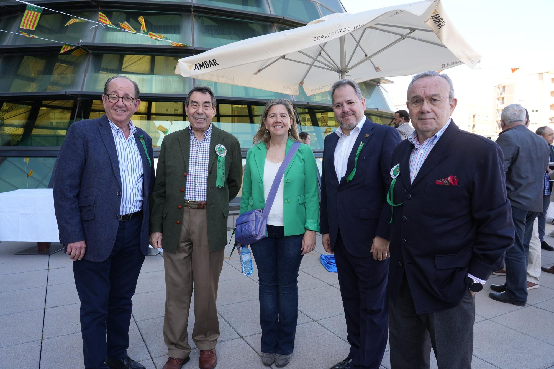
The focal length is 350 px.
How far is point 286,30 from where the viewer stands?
401 cm

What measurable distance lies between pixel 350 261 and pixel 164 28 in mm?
7641

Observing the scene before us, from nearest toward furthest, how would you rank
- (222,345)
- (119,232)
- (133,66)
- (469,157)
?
(469,157)
(119,232)
(222,345)
(133,66)

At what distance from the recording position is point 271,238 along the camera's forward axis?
297 centimetres

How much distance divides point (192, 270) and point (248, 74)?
3.52 metres

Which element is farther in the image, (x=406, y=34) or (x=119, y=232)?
(x=406, y=34)

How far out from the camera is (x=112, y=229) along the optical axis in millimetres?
2602

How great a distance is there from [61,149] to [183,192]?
0.91 m

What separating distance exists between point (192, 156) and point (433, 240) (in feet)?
6.44

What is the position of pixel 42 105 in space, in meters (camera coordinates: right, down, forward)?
(-5.21, -1.75, 7.88)

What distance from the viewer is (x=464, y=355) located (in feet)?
6.43

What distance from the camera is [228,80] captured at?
17.6 ft

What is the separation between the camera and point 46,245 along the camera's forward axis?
6.30 metres

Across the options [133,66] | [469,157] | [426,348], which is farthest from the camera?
[133,66]

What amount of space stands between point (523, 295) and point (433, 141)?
322 centimetres

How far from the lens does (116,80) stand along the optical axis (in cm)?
268

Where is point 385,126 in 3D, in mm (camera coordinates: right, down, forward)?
(840, -448, 2730)

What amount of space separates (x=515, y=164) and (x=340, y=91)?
2826 mm

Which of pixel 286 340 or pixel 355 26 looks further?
pixel 355 26

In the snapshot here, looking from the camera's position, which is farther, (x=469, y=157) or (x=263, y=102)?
(x=263, y=102)

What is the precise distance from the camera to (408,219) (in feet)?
6.73

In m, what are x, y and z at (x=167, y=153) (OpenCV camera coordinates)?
(-0.92, -0.26, 2.99)

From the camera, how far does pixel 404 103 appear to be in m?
75.4
